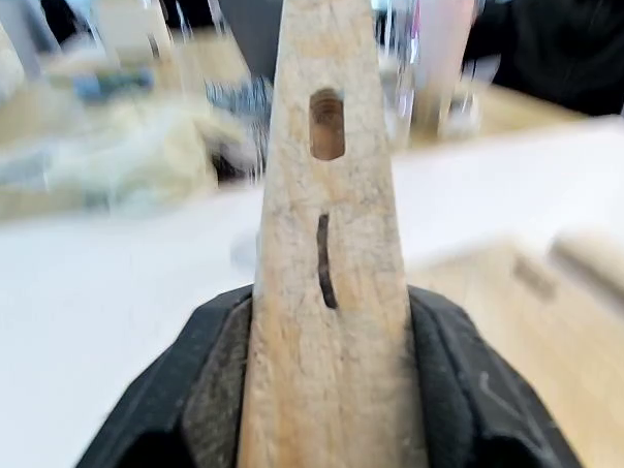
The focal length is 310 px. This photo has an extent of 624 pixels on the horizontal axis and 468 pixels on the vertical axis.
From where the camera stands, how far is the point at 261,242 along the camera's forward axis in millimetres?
86

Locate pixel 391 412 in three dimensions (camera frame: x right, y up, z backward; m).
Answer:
(0.017, -0.039, -0.065)

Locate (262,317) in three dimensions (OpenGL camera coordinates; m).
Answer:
(-0.012, -0.021, -0.076)

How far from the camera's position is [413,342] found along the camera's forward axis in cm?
7.2

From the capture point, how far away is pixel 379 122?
0.330ft

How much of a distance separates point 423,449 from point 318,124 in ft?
0.310

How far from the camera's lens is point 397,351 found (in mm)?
71

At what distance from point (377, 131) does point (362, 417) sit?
8.0 cm

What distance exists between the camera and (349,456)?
62mm

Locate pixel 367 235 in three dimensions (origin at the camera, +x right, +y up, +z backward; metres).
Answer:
(0.015, 0.000, -0.084)

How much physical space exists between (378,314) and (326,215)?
0.030 meters

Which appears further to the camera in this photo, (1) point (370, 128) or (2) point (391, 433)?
(1) point (370, 128)

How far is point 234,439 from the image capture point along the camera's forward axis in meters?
0.063

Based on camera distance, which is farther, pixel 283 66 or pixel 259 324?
pixel 283 66

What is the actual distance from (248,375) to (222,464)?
0.017 m

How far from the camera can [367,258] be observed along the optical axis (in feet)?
0.267

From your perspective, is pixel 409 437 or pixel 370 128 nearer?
pixel 409 437

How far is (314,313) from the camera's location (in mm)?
76

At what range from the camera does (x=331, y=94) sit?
0.349ft

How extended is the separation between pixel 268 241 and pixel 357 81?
0.063 m

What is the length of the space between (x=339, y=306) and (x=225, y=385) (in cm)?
3.1
